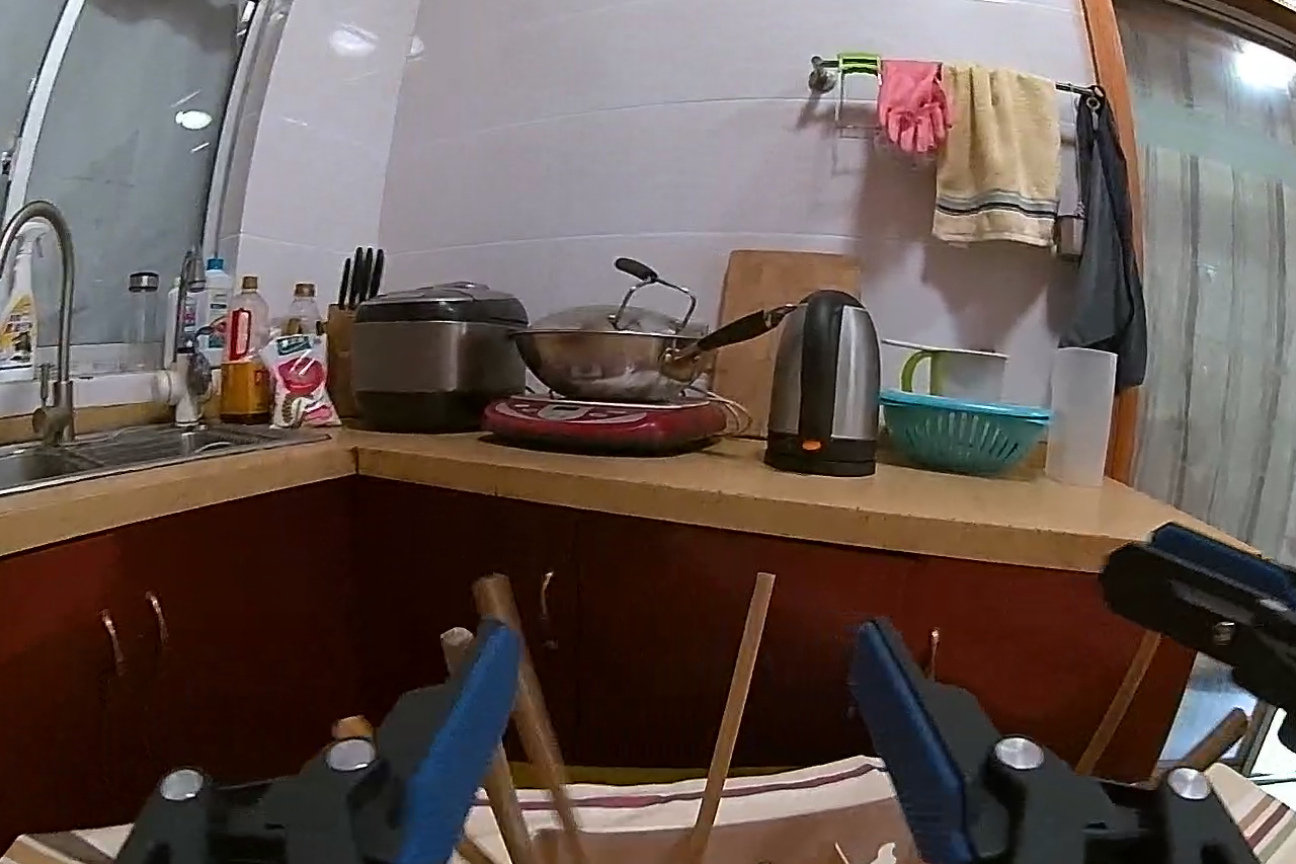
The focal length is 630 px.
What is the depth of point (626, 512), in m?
0.659
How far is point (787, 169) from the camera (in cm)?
110.5
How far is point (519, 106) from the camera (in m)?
1.252
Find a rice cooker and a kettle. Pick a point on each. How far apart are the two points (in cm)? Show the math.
Rice cooker: at (431, 351), depth ~ 89.1 cm
Kettle: at (825, 379), depth ~ 73.2 cm
Offset in the image plane ~ 56.4 cm
Depth offset = 89.1 - 73.2 = 15.9 cm
Distance = sqrt(offset in the image plane**2 + depth offset**2) = sqrt(56.4**2 + 15.9**2) = 58.6 cm
